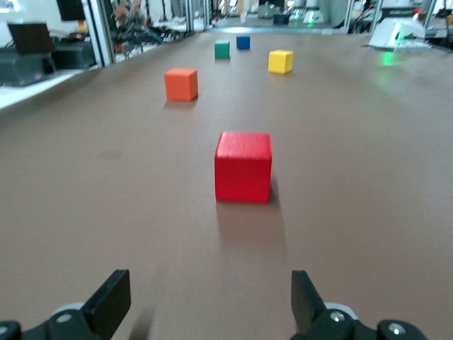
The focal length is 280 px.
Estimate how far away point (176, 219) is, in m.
0.230
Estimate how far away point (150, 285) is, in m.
0.176
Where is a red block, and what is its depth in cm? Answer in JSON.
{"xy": [243, 162], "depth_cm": 23.2}
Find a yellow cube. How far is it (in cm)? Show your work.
Pixel: (280, 58)
Endpoints: (269, 60), (292, 62)
Size in the image = √((292 - 269)² + (62 - 60)²) = 23 px
Real size ≈ 6.0 cm
Depth = focal length × real size / size in the image = 280 × 6.0 / 23 = 73.0 cm
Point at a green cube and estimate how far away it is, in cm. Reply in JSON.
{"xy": [222, 45], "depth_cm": 94.8}
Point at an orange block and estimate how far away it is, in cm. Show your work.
Pixel: (181, 81)
Endpoints: (165, 84), (197, 84)
Size in the image = 197 - 165 = 32 px
Real size ≈ 5.8 cm
Depth = focal length × real size / size in the image = 280 × 5.8 / 32 = 50.8 cm
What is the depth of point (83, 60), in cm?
76.0
